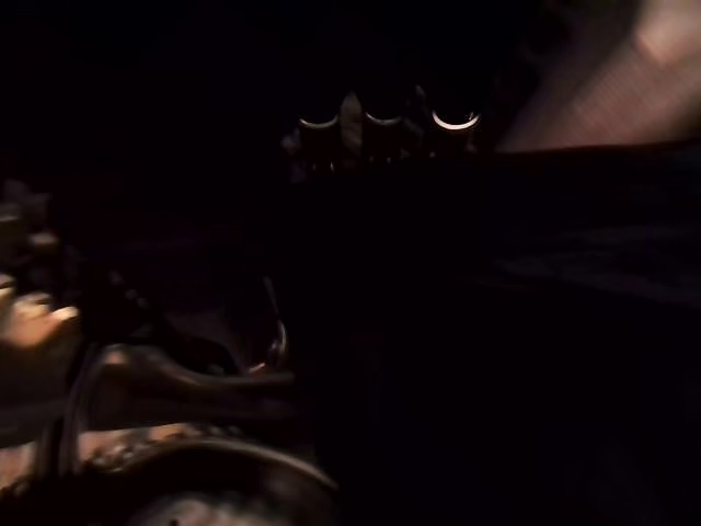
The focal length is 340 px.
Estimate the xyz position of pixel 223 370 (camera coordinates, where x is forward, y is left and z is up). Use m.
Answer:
(0.068, 0.021, -0.018)

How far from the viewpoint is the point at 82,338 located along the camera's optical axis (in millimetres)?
62

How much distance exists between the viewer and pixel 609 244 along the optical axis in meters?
0.072

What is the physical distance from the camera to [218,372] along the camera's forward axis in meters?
0.067

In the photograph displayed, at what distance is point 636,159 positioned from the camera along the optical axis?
70 millimetres

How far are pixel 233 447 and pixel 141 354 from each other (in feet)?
0.075

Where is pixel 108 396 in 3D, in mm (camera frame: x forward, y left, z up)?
(57, 37, -19)

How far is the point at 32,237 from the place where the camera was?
0.222 ft

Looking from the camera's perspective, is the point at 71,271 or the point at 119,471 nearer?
the point at 119,471

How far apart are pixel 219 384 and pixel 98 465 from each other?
19 mm

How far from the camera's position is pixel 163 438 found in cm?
5.1

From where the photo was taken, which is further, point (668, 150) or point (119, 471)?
point (668, 150)

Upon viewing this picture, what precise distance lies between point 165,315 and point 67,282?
0.76 inches

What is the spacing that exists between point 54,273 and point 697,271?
12.7cm

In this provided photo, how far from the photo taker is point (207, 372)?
0.066 m

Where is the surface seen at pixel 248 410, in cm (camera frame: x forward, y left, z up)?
(6.0, 1.5, -2.3)

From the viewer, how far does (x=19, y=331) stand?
68 mm

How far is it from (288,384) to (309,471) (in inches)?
0.60

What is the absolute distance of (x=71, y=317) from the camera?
6.1 cm
